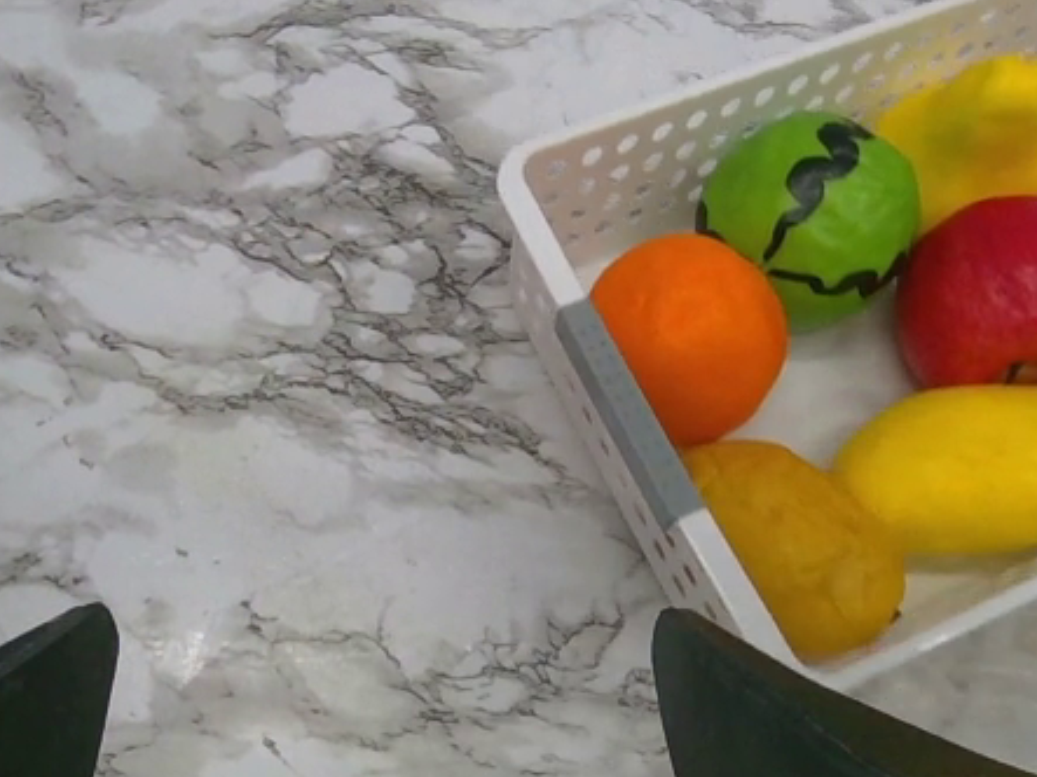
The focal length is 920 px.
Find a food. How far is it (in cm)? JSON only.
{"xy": [1014, 291], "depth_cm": 32.8}
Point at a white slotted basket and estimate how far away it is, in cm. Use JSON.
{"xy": [616, 420], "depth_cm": 29.3}
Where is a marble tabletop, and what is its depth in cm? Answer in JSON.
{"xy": [136, 291], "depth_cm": 38.9}
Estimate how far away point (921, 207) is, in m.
0.355
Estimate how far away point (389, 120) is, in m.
0.418
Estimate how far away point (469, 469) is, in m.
0.375
